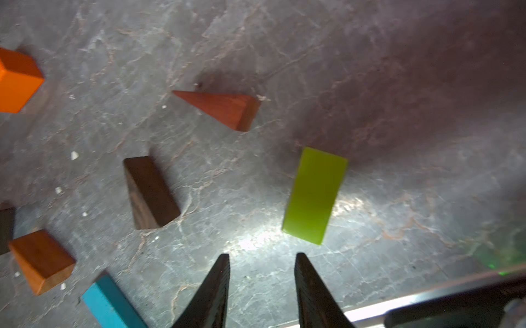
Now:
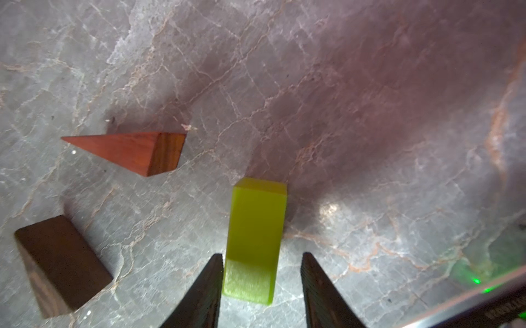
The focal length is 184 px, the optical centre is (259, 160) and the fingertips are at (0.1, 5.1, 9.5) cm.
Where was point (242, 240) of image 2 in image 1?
[303, 195]
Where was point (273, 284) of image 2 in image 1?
[323, 232]
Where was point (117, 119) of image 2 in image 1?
[204, 84]
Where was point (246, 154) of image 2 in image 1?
[309, 126]
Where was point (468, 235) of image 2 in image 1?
[497, 222]
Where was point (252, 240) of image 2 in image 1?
[311, 196]
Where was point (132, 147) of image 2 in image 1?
[228, 105]
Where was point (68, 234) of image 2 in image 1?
[153, 171]
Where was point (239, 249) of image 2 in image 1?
[300, 202]
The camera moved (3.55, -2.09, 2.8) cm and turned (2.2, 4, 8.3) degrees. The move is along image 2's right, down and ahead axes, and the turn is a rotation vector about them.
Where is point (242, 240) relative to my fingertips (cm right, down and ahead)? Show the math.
Match in image 1: (303, 195)
Lens distortion: small
Without the rotation = (303, 195) rotated by (-2.2, -4, -8.3) degrees = (295, 196)
Disparity in x = 295 - 242 = 53 px
Pixels from centre = 295 - 259 = 36 px
Depth = (focal length × move right - pixels from centre × move ahead) / disparity = (184 × 3.55 - 36 × 2.8) / 53 = (653.2 - 100.8) / 53 = 552.4 / 53 = 10.4 cm
Right of the camera ≈ -1.0 cm
Down from the camera ≈ 4.2 cm
Offset = (right, down, depth) - fingertips = (-1.0, 4.2, 10.4) - (0.1, 5.1, 9.5) = (-1.1, -0.9, 0.9) cm
Between the fingers? maybe
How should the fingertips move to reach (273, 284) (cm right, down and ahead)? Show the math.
Match in image 1: (323, 232)
Lens distortion: small
Without the rotation = (323, 232) rotated by (-2.2, -4, -8.3) degrees = (320, 229)
Disparity in y = 229 - 284 = -55 px
Pixels from centre = 229 - 160 = 69 px
Depth = (focal length × move down - pixels from centre × move ahead) / disparity = (184 × (-2.09) - 69 × 2.8) / (-55) = (-384.56 - 193.2) / (-55) = -577.76 / (-55) = 10.5 cm
Right of the camera ≈ 0.8 cm
Down from the camera ≈ 6.6 cm
Offset = (right, down, depth) - fingertips = (0.8, 6.6, 10.5) - (0.1, 5.1, 9.5) = (0.7, 1.5, 1.0) cm
Between the fingers? no
